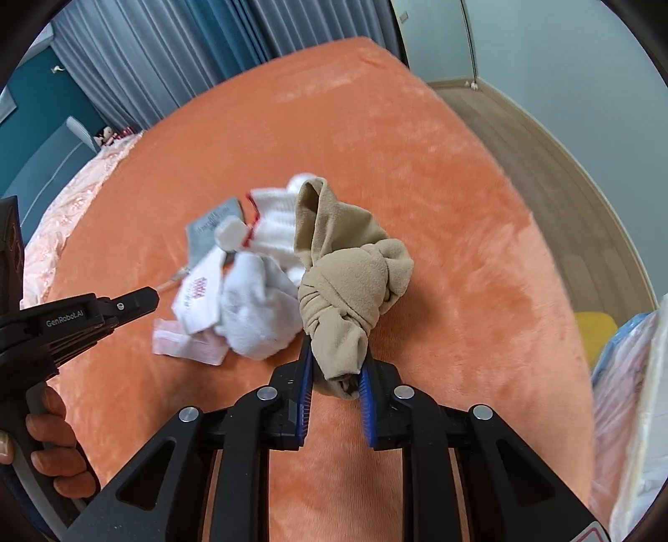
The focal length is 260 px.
> Say which is nearer to the lens: point (398, 487) or point (478, 239). Answer in a sentence.
That would be point (398, 487).
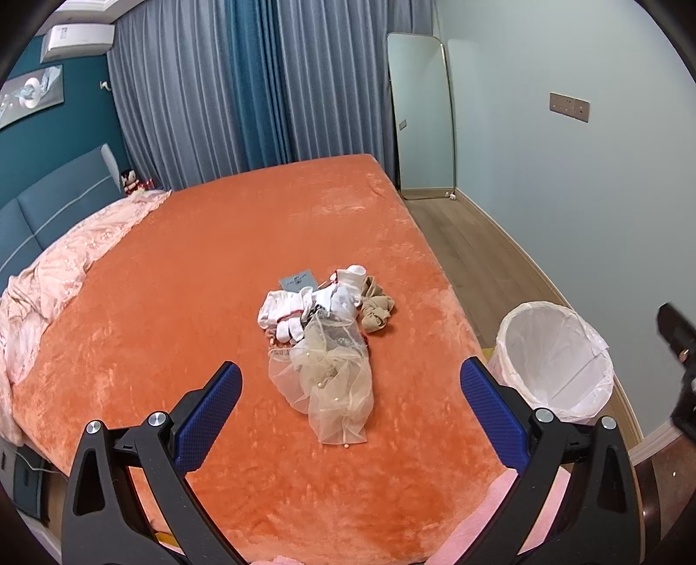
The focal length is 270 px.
> Say which is nearer to the lens: point (494, 291) or point (453, 194). Answer in a sentence.
That would be point (494, 291).
